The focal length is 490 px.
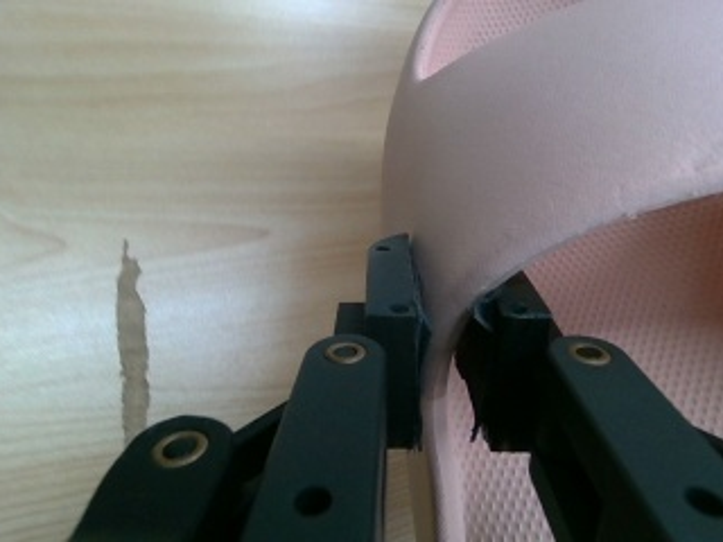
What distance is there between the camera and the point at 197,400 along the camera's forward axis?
177mm

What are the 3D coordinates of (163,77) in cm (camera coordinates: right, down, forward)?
(-8.2, -8.0, 20.7)

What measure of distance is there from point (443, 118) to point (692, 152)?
0.154ft

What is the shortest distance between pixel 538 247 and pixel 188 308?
143mm

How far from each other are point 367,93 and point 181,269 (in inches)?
4.86

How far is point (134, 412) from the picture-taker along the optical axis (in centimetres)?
16.9

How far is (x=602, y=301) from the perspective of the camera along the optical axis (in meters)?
0.174

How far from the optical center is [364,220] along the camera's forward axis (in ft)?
0.724

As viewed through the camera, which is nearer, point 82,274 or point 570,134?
point 570,134

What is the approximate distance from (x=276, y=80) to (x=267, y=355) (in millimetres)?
125

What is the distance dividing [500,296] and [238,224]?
140 millimetres

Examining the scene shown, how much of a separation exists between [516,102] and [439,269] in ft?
0.111

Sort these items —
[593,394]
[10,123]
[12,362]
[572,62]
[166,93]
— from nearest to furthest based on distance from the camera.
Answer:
[593,394] → [572,62] → [12,362] → [10,123] → [166,93]

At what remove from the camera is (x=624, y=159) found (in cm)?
7.4

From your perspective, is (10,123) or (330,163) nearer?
(10,123)

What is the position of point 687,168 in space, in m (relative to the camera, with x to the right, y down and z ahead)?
(0.048, -0.015, 0.069)

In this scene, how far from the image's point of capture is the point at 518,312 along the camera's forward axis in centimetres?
8.1

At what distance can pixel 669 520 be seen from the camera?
0.045 m

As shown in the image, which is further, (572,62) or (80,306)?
(80,306)

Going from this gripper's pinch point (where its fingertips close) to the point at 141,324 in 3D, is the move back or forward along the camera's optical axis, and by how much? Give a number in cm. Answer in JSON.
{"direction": "forward", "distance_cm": 6.7}

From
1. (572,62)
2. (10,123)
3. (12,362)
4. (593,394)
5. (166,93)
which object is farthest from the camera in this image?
(166,93)

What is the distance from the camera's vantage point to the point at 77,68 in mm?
196

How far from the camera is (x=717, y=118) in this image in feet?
0.234

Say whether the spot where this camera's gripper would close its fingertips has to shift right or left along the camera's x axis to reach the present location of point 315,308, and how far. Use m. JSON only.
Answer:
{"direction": "left", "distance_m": 0.034}

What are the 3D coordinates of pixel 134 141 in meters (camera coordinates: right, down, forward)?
(-0.088, -0.051, 0.196)

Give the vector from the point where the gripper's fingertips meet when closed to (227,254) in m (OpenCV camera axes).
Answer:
(-0.068, -0.009, 0.085)

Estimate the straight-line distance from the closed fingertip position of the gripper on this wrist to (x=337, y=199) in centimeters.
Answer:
11.6
